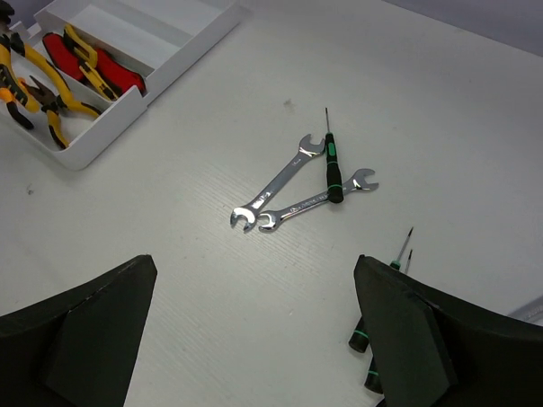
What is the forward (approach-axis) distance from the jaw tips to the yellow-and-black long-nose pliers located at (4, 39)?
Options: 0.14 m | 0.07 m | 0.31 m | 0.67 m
0.31 m
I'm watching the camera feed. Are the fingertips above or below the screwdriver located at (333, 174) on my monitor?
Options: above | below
below
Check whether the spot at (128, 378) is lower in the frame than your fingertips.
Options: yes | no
yes
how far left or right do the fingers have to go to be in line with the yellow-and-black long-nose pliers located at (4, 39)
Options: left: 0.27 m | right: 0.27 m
left: 0.27 m
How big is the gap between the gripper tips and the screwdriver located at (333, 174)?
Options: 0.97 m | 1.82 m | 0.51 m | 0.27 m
0.27 m
